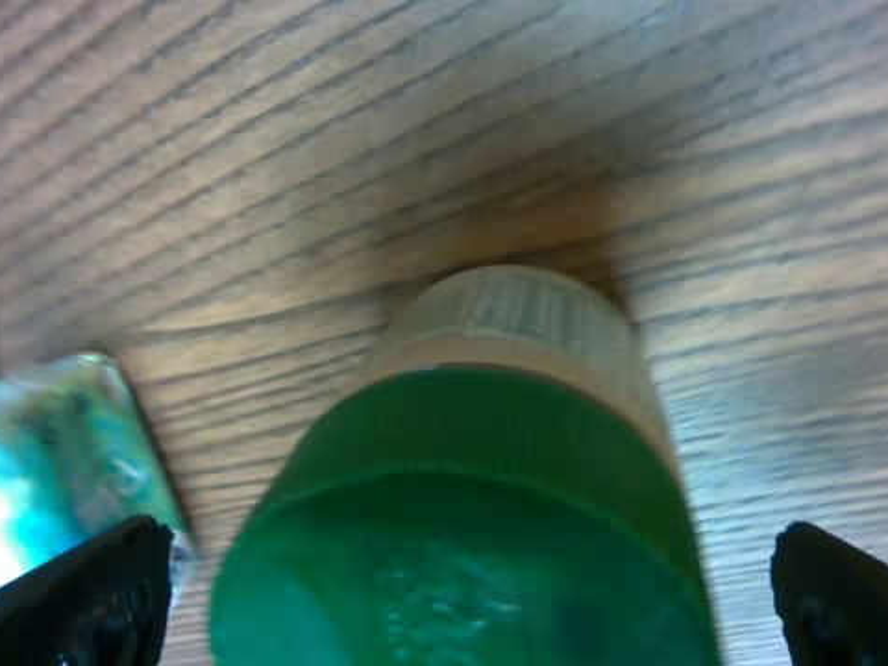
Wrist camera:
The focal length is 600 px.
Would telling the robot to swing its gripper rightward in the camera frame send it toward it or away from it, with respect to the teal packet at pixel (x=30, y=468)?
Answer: Away from it
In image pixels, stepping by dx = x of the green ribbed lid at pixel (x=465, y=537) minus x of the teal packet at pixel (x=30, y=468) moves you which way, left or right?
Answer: Right
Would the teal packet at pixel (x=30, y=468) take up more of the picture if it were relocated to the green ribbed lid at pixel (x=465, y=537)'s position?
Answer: Yes
